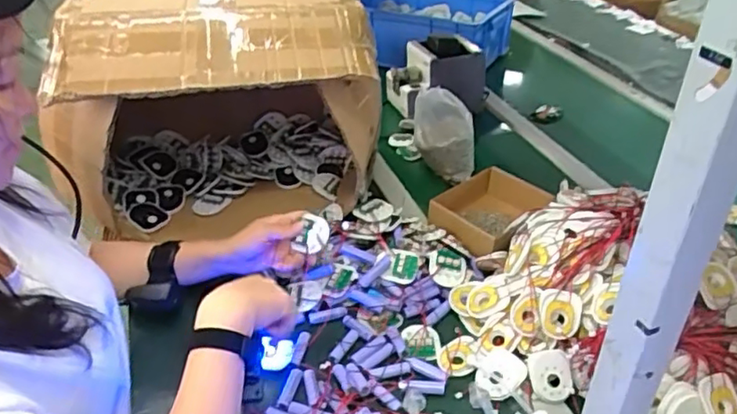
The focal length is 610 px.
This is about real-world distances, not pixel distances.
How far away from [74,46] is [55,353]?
0.455m

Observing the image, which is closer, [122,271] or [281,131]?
[122,271]

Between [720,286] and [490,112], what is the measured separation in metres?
0.868

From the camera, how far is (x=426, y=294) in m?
0.818

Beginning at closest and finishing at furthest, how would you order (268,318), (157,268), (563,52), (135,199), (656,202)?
1. (656,202)
2. (268,318)
3. (157,268)
4. (135,199)
5. (563,52)

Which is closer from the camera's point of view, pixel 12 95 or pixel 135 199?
pixel 12 95

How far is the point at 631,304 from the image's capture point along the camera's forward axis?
1.524 ft

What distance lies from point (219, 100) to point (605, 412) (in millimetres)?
787

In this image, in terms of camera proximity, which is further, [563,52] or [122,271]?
[563,52]

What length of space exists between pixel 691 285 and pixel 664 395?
0.923 ft

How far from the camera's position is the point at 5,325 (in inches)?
20.67

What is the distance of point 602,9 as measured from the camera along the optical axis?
222.4 centimetres

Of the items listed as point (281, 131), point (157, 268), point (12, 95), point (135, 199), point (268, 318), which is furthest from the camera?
point (281, 131)

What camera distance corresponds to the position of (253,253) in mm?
814

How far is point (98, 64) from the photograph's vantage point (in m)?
0.813

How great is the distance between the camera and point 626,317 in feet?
1.548

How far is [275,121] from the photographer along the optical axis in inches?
46.20

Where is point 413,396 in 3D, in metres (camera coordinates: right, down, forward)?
(0.052, 0.213, 0.680)

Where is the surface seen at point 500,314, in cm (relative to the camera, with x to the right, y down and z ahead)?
(16.8, 13.7, 76.2)

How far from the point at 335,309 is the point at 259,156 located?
41.3 cm

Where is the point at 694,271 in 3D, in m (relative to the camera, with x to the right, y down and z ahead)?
(0.237, 0.047, 0.422)

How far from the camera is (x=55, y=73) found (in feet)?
2.620

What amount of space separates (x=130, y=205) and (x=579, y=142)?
3.206 feet
